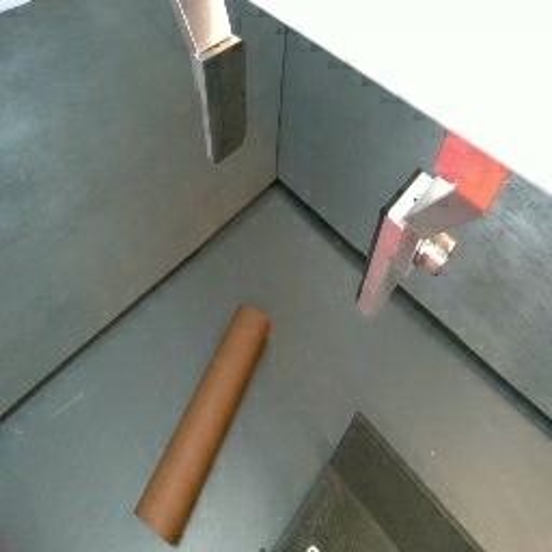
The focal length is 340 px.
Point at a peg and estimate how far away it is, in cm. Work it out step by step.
Position in the image: (205, 419)
Edges: (185, 412), (226, 432)
Span in the image = sqrt((226 - 185)**2 + (432 - 412)**2) = 46 px
Actual span ~ 3.4 cm
Distance = focal length * actual span / span in the image = 340 * 3.4 / 46 = 25.1 cm
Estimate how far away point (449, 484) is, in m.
0.26
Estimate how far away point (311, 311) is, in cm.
33.5
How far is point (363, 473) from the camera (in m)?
0.25
